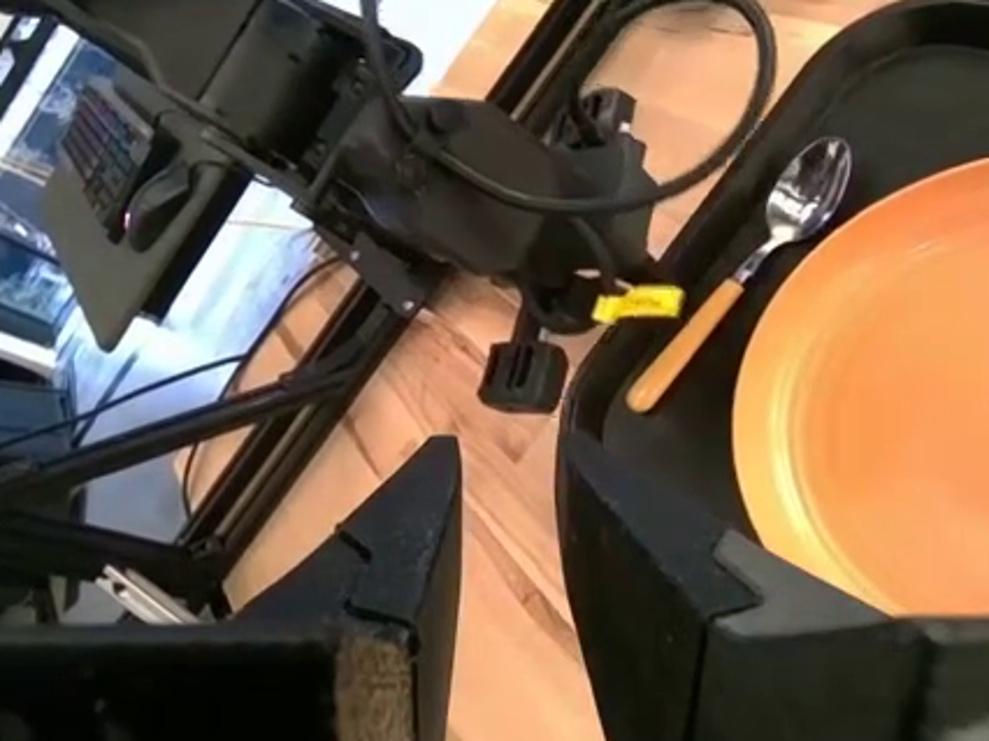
(1) Which vertical line of a 3x3 composition grid lies closer to the tray at column 973, row 75: right or left?
Solution: right
(2) Which half of the picture (right or left) would you mask so that the yellow-orange handle at column 648, row 389 disappears?
Solution: right
